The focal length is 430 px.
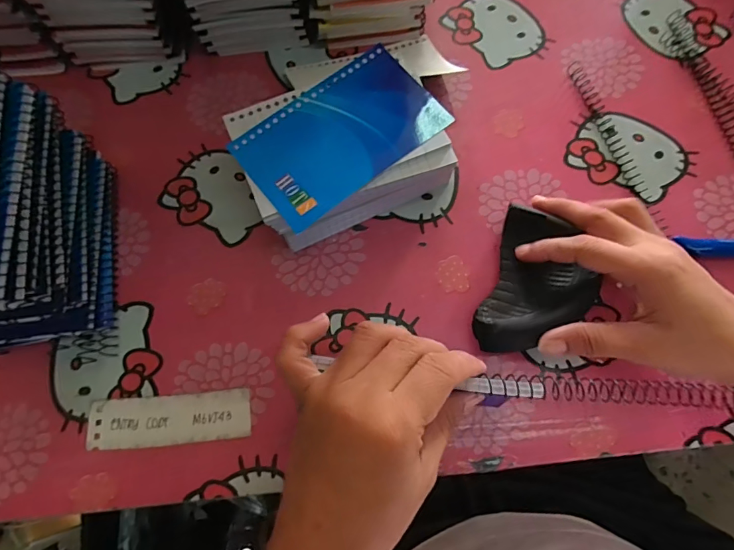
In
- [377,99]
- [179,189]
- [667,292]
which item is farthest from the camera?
[179,189]

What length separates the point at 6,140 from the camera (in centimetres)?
23.3

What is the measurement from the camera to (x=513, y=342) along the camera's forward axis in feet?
0.89

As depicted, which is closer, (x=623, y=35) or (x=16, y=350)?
(x=16, y=350)

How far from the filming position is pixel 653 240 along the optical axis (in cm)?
25.6

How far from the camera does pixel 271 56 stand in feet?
1.24

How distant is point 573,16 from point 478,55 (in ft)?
0.33

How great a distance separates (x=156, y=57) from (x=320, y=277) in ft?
0.81

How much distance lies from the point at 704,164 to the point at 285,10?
35.3cm

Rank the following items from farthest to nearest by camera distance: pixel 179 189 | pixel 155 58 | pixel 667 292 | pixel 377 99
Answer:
pixel 155 58
pixel 179 189
pixel 377 99
pixel 667 292

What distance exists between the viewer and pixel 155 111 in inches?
14.33

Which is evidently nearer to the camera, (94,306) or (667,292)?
(667,292)

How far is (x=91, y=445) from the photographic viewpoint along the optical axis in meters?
0.28

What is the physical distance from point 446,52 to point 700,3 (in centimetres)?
23.2

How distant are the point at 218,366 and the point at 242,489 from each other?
8.0 cm

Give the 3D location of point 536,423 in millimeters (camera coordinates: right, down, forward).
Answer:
(112, 98, 285)

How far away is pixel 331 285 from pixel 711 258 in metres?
0.28

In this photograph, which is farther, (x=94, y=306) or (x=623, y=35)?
(x=623, y=35)

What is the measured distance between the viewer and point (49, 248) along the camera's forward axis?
26.2 cm

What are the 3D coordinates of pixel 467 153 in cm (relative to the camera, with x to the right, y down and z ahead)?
(8.0, -9.7, 34.5)

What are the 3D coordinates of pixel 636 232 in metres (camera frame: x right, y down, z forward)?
(0.164, -0.026, 0.264)

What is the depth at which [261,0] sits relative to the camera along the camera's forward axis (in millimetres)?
340

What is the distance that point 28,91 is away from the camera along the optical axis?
25.1 centimetres
